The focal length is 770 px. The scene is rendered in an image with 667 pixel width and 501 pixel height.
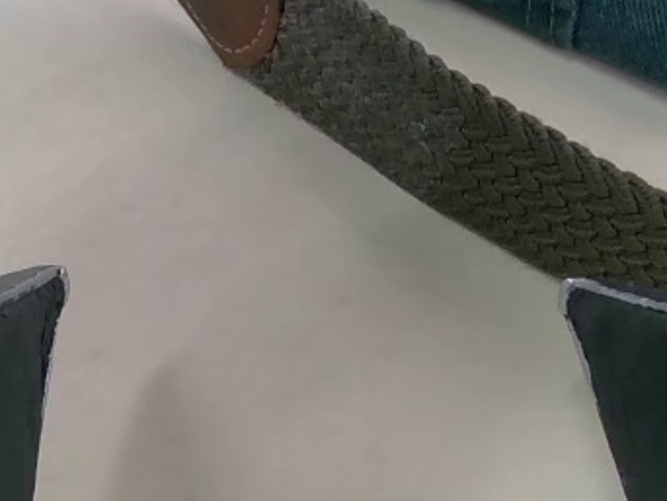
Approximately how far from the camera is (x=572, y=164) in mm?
140

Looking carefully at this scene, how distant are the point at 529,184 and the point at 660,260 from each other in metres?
0.026

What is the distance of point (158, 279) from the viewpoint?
0.137 m

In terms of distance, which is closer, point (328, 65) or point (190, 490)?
point (190, 490)

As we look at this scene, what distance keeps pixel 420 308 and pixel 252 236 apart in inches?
1.32

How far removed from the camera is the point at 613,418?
0.323 ft

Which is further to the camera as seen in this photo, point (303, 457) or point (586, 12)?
point (586, 12)

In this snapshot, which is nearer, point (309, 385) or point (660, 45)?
point (309, 385)

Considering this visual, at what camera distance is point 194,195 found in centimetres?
14.8

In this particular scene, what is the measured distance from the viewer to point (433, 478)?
12.1 centimetres

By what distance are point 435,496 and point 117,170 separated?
0.276 ft

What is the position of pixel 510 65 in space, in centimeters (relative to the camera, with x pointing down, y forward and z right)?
(-4.2, 17.6, 4.0)

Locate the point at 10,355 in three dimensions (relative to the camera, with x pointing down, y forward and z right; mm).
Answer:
(11, 80, -34)

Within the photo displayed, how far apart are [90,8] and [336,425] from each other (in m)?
0.114

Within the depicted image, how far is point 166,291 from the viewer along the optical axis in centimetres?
13.6

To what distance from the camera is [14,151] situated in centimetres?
15.0

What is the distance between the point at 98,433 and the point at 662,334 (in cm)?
8.2

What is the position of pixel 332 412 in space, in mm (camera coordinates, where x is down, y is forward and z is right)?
(26, 126, 0)

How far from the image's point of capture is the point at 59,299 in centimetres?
10.8

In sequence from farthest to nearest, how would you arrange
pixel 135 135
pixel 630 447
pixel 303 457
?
pixel 135 135, pixel 303 457, pixel 630 447

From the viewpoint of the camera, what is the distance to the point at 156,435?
12.1 cm

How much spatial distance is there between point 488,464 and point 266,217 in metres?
0.059

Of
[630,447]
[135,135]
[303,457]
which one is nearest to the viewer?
[630,447]
